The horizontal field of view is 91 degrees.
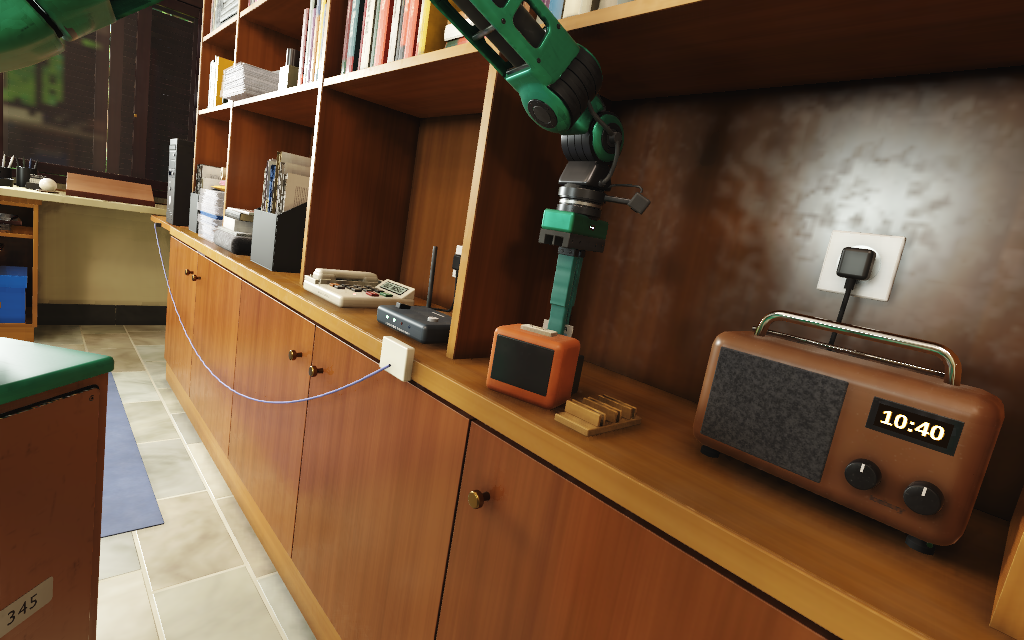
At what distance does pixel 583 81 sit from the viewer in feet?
2.087

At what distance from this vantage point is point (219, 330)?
66.36 inches

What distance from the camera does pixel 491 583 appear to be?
2.239 feet

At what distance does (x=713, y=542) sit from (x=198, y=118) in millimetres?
2583

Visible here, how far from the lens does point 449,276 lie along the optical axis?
4.423 feet

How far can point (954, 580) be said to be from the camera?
1.415 feet

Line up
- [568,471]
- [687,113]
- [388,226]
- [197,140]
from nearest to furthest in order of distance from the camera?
[568,471], [687,113], [388,226], [197,140]

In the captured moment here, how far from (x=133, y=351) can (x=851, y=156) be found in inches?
126.52

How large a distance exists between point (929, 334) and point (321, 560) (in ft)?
3.741

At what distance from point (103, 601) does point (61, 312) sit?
254.0 centimetres

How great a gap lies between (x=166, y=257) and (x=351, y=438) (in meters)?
2.963

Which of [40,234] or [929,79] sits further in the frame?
[40,234]

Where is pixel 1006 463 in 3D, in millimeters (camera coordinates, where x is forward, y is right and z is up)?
(576, 560, -163)

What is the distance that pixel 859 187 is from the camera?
0.680 meters

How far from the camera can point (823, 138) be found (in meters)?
0.711

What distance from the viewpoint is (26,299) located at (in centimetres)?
279.1

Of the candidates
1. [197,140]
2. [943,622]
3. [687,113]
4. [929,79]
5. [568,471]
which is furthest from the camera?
[197,140]

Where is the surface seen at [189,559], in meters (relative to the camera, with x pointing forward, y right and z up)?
(1.295, -0.822, -0.611)

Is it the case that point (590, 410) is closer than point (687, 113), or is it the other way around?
point (590, 410)

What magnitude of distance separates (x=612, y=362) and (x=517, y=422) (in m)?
0.376

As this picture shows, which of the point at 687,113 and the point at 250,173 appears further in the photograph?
the point at 250,173

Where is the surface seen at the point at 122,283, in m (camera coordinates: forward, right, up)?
(3.081, -2.363, 0.221)

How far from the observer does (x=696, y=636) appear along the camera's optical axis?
1.549ft
